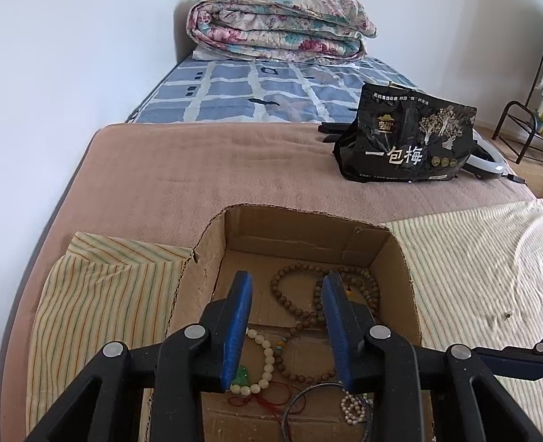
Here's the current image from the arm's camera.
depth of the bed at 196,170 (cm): 38.2
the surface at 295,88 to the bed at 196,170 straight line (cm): 46.9
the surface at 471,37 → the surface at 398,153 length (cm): 182.5
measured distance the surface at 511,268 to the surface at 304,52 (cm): 100.1
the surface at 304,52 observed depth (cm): 92.9
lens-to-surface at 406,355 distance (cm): 6.4
